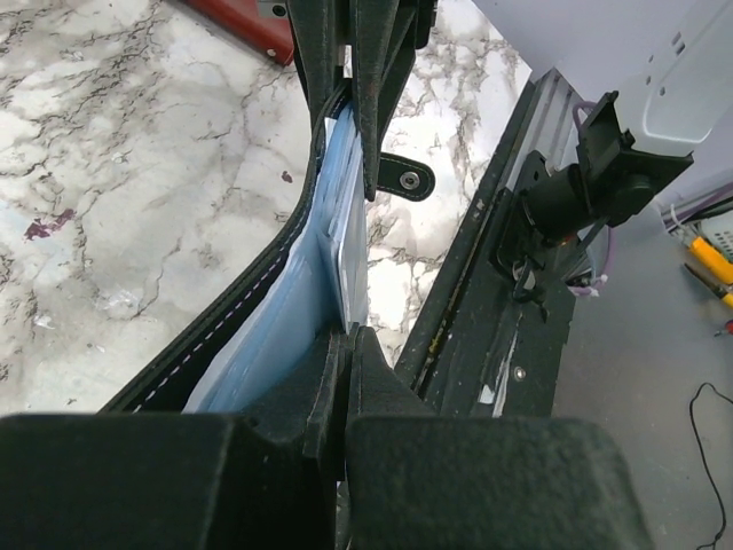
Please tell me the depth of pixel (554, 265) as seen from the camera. Pixel (554, 265) sits about 45.8 cm away.
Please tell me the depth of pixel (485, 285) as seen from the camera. Pixel (485, 285) sits about 40.0 cm away.
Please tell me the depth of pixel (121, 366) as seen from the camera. Pixel (121, 366) sits about 22.0 cm away.
